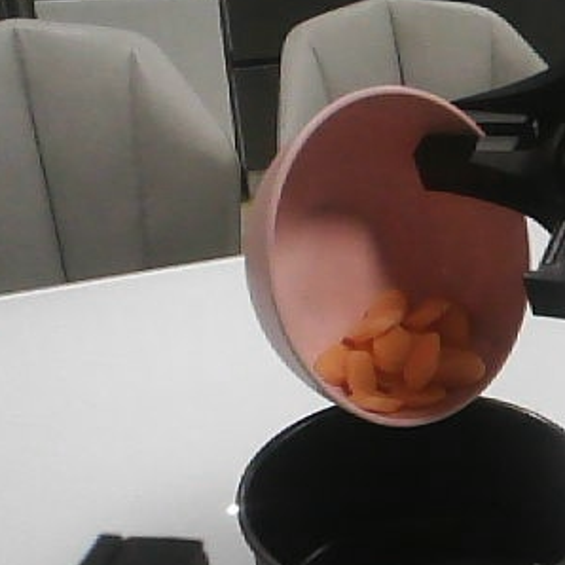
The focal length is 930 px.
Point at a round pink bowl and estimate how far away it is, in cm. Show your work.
Position in the image: (344, 226)
Endpoints: (314, 119), (460, 406)
Span in the image = √((460 - 314)² + (406 - 119)²) = 322 px
Physical span ≈ 12.7 cm
Depth = focal length × physical span / span in the image = 930 × 12.7 / 322 = 36.7 cm
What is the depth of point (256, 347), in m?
0.747
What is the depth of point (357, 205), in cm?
40.1
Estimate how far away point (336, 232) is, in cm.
40.0
